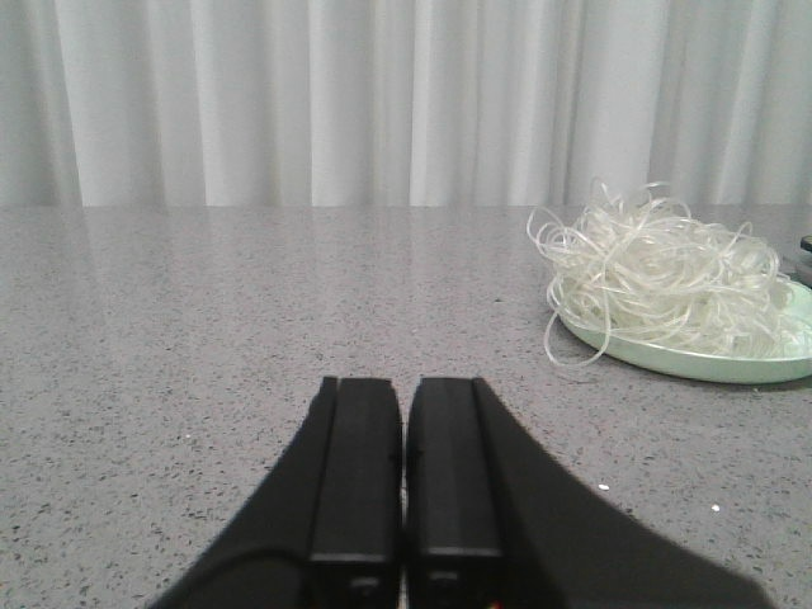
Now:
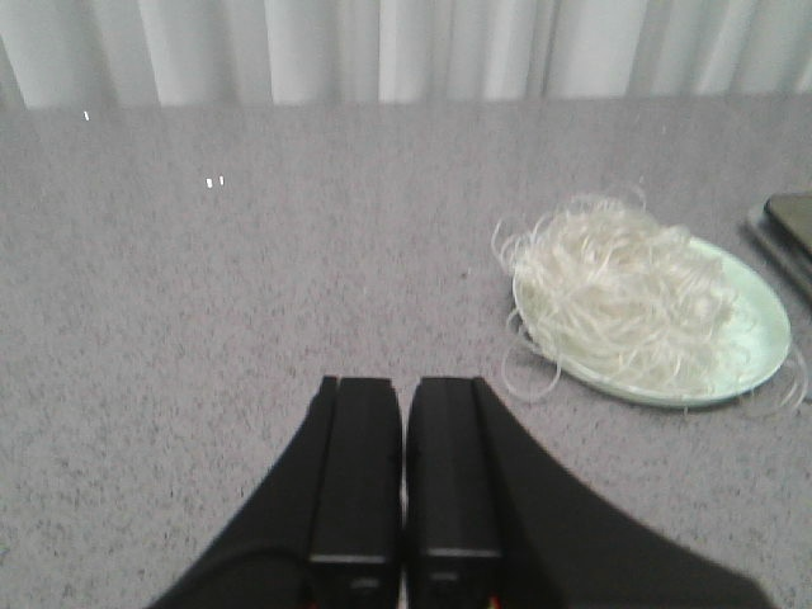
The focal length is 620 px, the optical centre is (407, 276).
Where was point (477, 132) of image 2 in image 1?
[504, 222]
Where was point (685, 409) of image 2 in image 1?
[755, 388]
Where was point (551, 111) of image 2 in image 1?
[574, 212]
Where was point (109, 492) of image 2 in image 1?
[109, 435]
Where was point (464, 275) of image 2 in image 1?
[499, 300]
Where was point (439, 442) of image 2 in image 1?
on the gripper
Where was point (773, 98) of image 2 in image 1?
[789, 207]
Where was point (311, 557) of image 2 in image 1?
on the gripper
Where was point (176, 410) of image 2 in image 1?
[193, 380]
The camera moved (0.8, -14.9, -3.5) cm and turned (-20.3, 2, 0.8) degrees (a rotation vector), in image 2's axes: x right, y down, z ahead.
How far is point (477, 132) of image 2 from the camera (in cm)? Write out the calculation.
Same point in image 1: (504, 222)
Lens distortion: small
With the camera's turn undone = (504, 222) rotated by (20.3, -2, -0.8) degrees = (488, -17)
Parallax in y = -17 - 132 = -149 px
Pixels from centre = -17 - 276 = -293 px
Depth = (focal length × move down - pixels from centre × move ahead) / parallax = (620 × (-14.9) - (-293) × (-3.5)) / (-149) = (-9238 - 1025.5) / (-149) = -10263.5 / (-149) = 68.9 cm
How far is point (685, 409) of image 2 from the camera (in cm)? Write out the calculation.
Same point in image 1: (755, 388)
Lens distortion: small
With the camera's turn undone = (755, 388) rotated by (20.3, -2, -0.8) degrees = (727, 161)
Parallax in y = 161 - 409 = -248 px
Pixels from centre = 161 - 276 = -115 px
Depth = (focal length × move down - pixels from centre × move ahead) / parallax = (620 × (-14.9) - (-115) × (-3.5)) / (-248) = (-9238 - 402.5) / (-248) = -9640.5 / (-248) = 38.9 cm
